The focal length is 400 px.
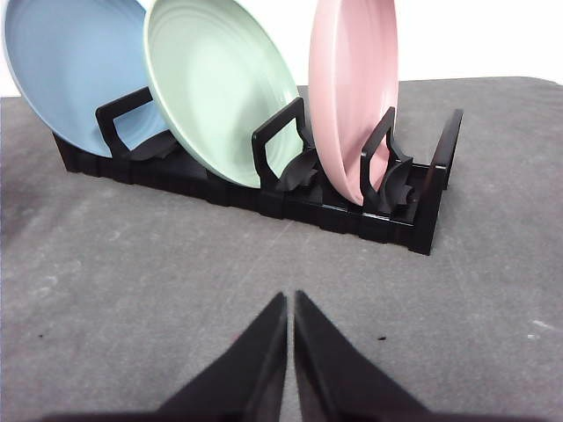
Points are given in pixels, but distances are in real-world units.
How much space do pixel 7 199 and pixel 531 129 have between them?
610 millimetres

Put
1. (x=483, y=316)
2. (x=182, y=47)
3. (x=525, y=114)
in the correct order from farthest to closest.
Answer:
(x=525, y=114)
(x=182, y=47)
(x=483, y=316)

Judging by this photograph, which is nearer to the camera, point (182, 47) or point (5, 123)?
point (182, 47)

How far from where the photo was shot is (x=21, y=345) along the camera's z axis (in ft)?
0.83

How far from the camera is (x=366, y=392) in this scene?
72 millimetres

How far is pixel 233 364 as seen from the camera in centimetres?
8.1

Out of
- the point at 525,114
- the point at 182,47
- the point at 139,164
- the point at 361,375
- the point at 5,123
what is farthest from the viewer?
the point at 5,123

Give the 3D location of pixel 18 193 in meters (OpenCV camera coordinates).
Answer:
(-0.282, -0.017, 0.417)

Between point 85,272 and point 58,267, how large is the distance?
0.084ft

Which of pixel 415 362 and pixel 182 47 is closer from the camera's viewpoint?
pixel 415 362

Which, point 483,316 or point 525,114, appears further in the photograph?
point 525,114

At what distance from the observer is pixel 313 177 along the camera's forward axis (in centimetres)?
40.6

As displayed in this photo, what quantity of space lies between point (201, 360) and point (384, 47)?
1.067ft

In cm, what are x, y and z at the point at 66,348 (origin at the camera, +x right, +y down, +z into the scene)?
(-14.0, 8.7, 25.2)

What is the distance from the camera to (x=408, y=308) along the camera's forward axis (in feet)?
0.89

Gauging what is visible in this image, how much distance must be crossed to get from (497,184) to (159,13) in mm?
351

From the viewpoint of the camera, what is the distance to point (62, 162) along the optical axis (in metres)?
0.48

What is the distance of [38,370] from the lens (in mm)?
238

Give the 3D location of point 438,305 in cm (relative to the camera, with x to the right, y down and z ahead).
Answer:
(10.2, 6.5, 27.4)

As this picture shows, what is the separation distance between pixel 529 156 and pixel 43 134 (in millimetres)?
617

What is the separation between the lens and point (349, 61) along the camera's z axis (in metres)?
0.34

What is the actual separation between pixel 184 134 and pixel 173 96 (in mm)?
46

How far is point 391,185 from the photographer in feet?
1.21
